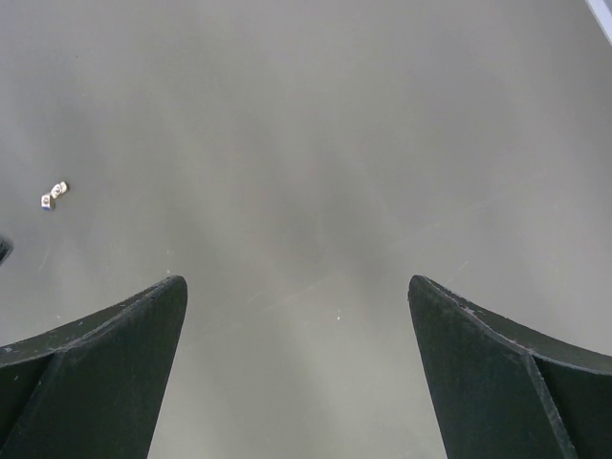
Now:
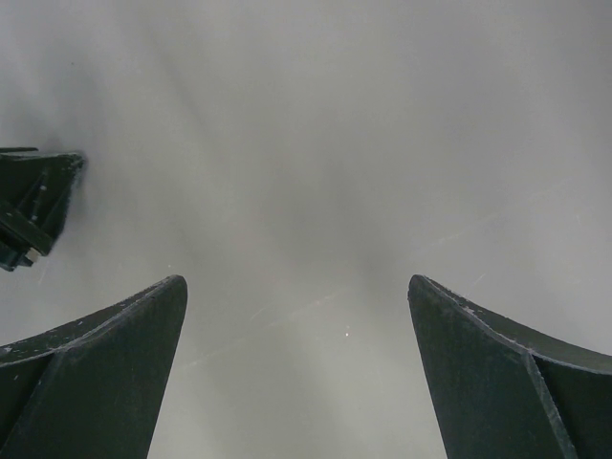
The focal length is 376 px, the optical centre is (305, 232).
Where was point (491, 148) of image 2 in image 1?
[477, 139]
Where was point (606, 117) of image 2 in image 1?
[585, 111]
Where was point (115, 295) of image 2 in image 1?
[112, 280]
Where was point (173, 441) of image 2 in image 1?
[167, 425]
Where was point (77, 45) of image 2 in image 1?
[81, 36]
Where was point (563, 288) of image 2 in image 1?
[546, 273]
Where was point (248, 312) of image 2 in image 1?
[243, 297]
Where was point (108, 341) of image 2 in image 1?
on the gripper
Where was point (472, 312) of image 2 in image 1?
on the gripper
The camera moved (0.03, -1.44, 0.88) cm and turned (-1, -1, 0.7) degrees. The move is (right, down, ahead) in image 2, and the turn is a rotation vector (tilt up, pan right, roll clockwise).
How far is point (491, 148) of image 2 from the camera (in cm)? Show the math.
Match in image 1: (477, 139)
Lens distortion: small
Without the rotation = (477, 139) rotated by (1, 1, -0.7) degrees = (485, 129)
Parallax in y = 129 - 148 = -19 px
Pixels from centre = 129 - 232 = -103 px
Depth = (focal length × move down - pixels from centre × move ahead) / parallax = (376 × (-1.44) - (-103) × 0.88) / (-19) = (-541.44 - (-90.64)) / (-19) = -450.8 / (-19) = 23.7 cm
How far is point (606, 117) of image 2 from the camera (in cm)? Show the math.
Match in image 1: (585, 111)
Lens distortion: small
Without the rotation = (585, 111) rotated by (1, 1, -0.7) degrees = (595, 99)
Parallax in y = 99 - 117 = -18 px
Pixels from centre = 99 - 232 = -133 px
Depth = (focal length × move down - pixels from centre × move ahead) / parallax = (376 × (-1.44) - (-133) × 0.88) / (-18) = (-541.44 - (-117.04)) / (-18) = -424.4 / (-18) = 23.6 cm
